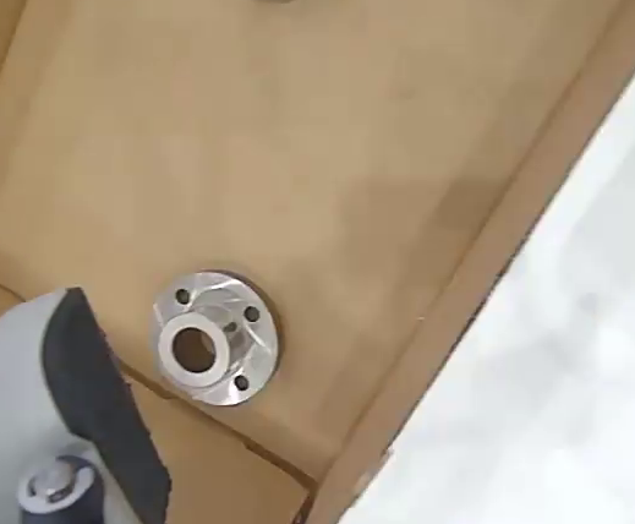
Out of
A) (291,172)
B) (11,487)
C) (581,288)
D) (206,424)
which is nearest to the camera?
(11,487)

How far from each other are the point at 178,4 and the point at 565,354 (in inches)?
7.82

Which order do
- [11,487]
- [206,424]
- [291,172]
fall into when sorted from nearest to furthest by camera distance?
[11,487] < [291,172] < [206,424]

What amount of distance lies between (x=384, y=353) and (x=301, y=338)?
1.36 inches

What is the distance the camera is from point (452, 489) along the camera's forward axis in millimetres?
232

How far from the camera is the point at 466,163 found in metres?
0.214

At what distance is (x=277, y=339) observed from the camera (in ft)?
0.775

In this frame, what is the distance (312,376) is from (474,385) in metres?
0.066

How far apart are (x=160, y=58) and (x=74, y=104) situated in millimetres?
43

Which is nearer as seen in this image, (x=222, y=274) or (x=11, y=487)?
(x=11, y=487)

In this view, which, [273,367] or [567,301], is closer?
[567,301]

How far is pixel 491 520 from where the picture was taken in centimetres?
23.0

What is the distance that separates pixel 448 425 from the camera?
0.229 meters

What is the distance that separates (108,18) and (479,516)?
250 millimetres

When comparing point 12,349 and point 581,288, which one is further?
point 581,288

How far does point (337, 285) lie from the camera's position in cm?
23.3

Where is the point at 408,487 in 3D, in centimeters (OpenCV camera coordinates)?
(3.8, 9.5, 23.7)

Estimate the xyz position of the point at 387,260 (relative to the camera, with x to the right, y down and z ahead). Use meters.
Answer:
(0.027, -0.001, 0.226)

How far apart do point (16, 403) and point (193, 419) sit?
0.579ft

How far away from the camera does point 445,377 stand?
226mm

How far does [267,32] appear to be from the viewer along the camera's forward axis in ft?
0.747

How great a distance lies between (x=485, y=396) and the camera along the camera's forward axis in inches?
8.78

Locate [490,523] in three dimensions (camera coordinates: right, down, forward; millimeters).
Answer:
(72, 110, 231)
